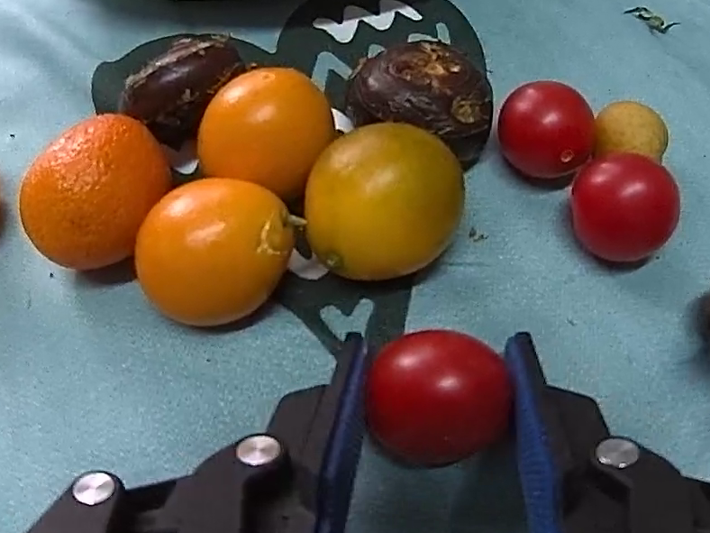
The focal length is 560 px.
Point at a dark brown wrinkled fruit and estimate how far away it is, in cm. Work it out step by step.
Location: (432, 87)
Opposite edges: (357, 67), (491, 120)
Size in pixels = √((491 - 357)² + (120 - 67)²) = 144 px
Actual size ≈ 4.3 cm
Depth = focal length · actual size / size in pixels = 560 · 4.3 / 144 = 16.7 cm
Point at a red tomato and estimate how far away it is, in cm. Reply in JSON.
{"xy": [437, 389], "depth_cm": 10.2}
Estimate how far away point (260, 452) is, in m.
0.076
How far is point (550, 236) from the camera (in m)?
0.157
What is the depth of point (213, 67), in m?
0.144
